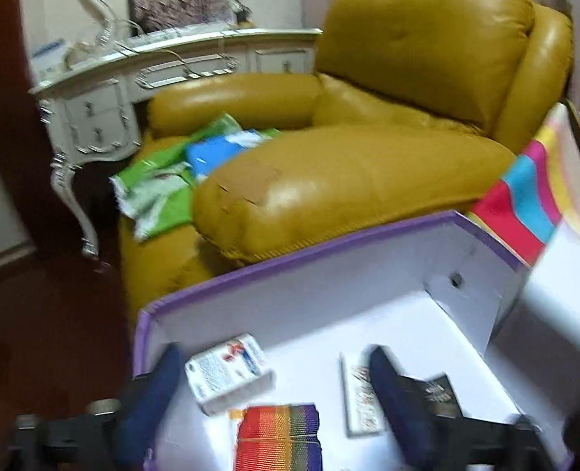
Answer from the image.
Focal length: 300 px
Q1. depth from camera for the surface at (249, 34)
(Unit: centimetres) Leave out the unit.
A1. 90

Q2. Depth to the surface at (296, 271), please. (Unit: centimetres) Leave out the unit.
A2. 23

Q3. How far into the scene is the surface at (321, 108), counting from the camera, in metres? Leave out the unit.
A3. 0.85

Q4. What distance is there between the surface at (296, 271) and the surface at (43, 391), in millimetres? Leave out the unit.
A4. 1050

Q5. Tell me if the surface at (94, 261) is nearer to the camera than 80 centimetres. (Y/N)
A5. N.

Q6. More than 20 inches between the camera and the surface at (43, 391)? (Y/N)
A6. Y.

